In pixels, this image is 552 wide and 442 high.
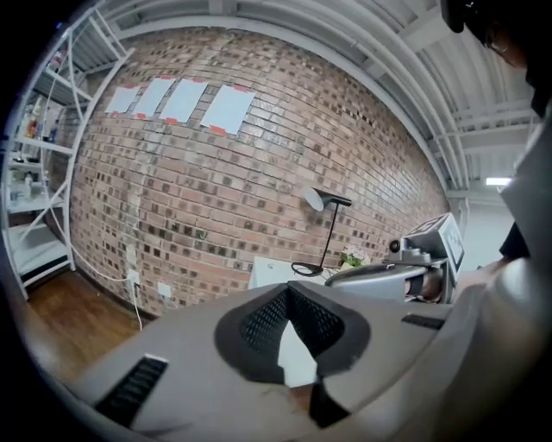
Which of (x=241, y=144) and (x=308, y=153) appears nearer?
(x=241, y=144)

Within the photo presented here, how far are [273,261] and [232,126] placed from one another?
770mm

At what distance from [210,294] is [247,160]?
80.5cm

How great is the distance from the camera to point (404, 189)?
1.036m

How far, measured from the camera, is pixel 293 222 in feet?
2.421

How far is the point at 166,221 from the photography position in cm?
53.8

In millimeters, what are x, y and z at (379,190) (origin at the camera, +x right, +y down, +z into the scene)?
(756, -205, 915)

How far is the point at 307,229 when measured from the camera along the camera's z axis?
76.8 centimetres

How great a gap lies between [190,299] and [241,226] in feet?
1.926

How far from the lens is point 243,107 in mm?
575

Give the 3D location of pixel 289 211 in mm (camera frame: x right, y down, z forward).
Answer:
(15, -26, 722)

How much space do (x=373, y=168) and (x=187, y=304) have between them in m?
1.620

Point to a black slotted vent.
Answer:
(130, 390)

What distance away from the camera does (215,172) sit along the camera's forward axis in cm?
58.9

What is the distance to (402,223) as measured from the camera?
3.531ft

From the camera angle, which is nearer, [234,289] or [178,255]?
[178,255]

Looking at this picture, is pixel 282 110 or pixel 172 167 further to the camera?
pixel 282 110

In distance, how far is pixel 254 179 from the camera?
65.0cm
